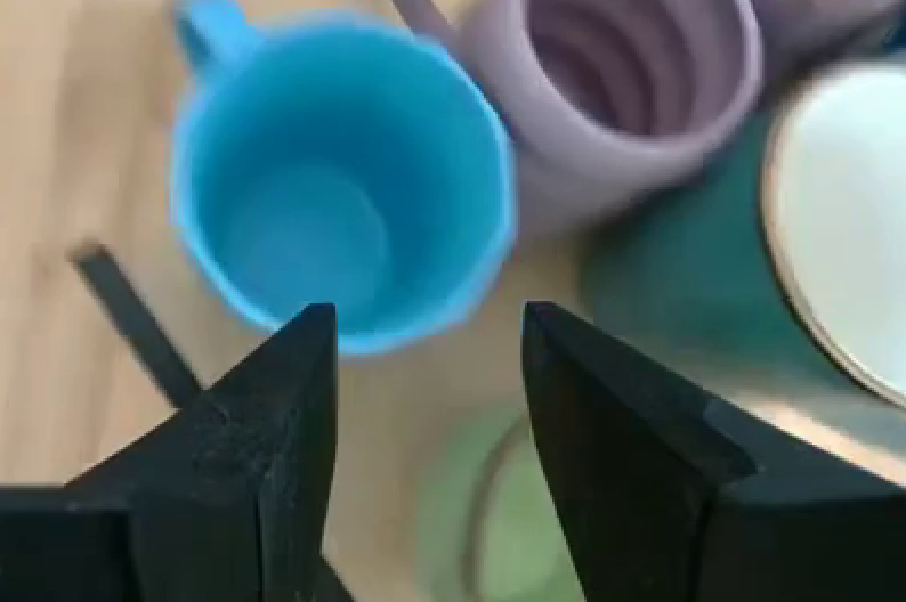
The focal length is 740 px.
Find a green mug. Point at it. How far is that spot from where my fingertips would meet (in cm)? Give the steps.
Where the fingertips would meet: pixel (440, 328), depth ≈ 10.9 cm
Green mug: pixel (859, 242), depth ≈ 18.5 cm
Forward = object depth − fingertip depth = 18.5 − 10.9 = 7.6 cm
Right of the fingertips ≈ 11.3 cm
Down from the fingertips ≈ -0.8 cm
Total distance = √(forward² + right² + down²) = √(7.6² + 11.3² + (-0.8)²) = 13.6 cm
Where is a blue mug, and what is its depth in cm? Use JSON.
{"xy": [357, 236], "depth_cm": 27.8}
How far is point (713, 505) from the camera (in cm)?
5.8
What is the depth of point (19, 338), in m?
0.38
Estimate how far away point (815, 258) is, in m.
0.18
